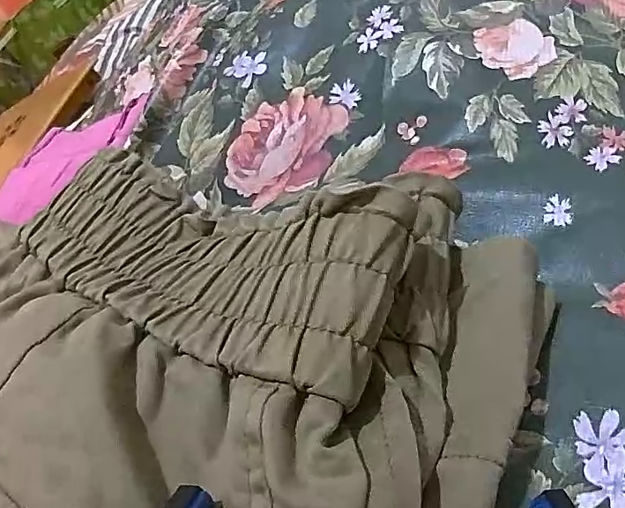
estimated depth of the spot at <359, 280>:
13.5 centimetres
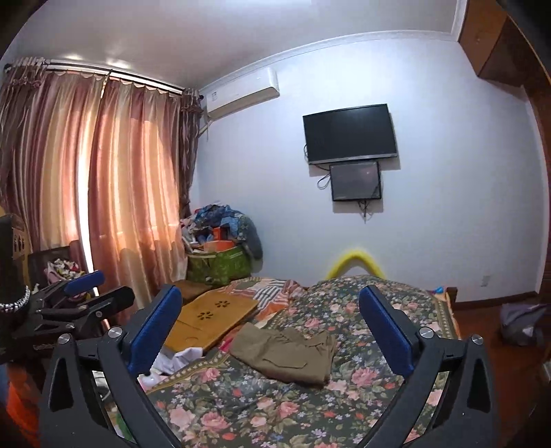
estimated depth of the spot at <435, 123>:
114.3 centimetres
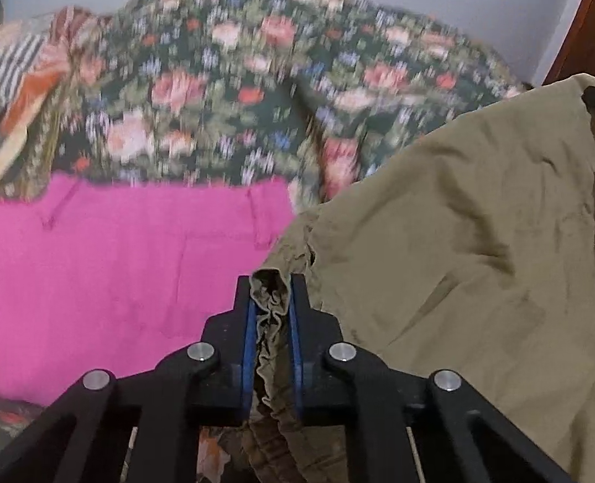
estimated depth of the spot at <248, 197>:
23.1 centimetres
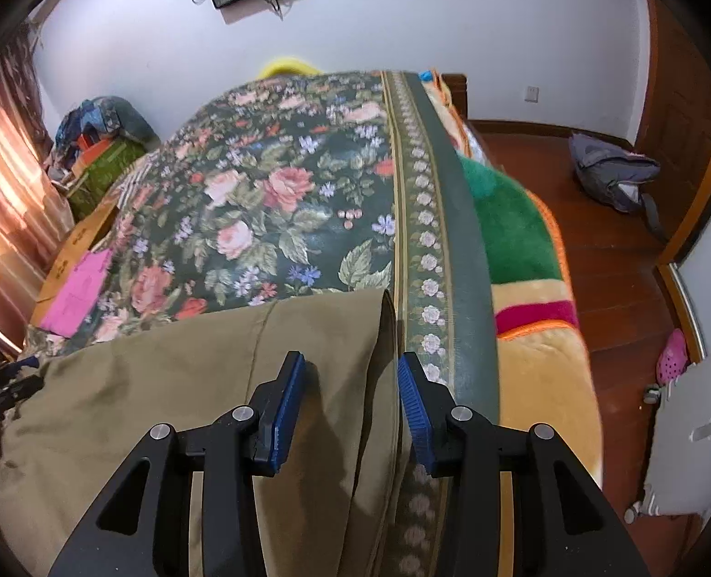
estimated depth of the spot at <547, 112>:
107.4 centimetres
